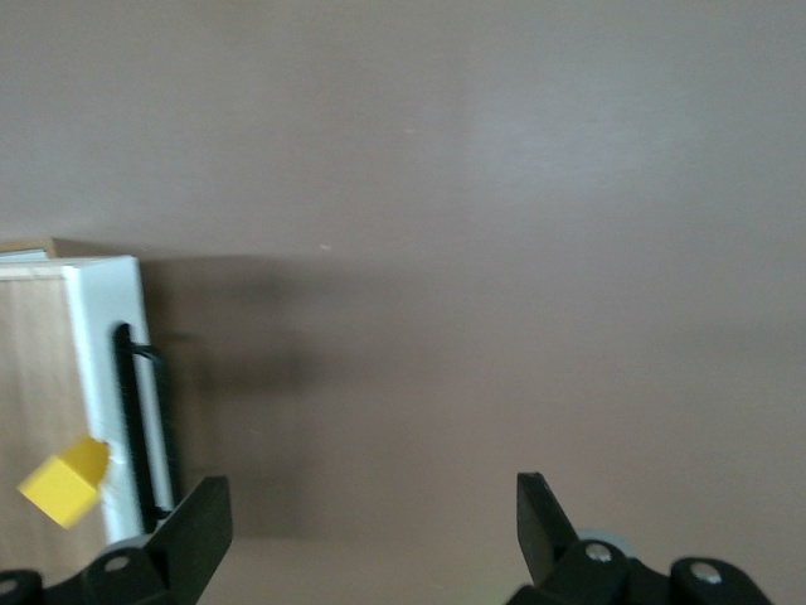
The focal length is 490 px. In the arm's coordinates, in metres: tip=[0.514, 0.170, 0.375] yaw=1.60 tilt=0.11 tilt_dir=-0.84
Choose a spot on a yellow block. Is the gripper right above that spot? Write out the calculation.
Yellow block: pixel (66, 485)
Where the gripper would land: (421, 294)
Error right in the image: about -0.301 m
Error up in the image: about -0.137 m
Image right, in the arm's axes = (cos(yaw), sin(yaw)) = (cos(1.60), sin(1.60)) = (-0.029, 1.000)
Image up, in the arm's axes = (-sin(yaw), cos(yaw)) = (-1.000, -0.029)
Move = error right * image right + error up * image up = -0.301 * (-0.029, 1.000) + (-0.137) * (-1.000, -0.029) = (0.146, -0.297) m
New position = tip + move = (0.514, 0.170) + (0.146, -0.297) = (0.660, -0.127) m
Length of the move = sqrt(0.146^2 + (-0.297)^2) = 0.331 m
Lined up (within 0.02 m)? 0.331 >= 0.02, so no
